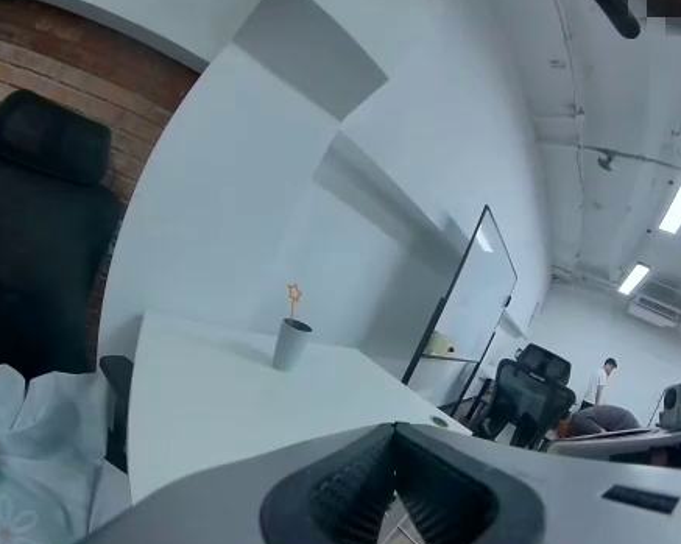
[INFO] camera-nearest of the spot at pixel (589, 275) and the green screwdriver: green screwdriver not visible
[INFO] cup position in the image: (292, 343)
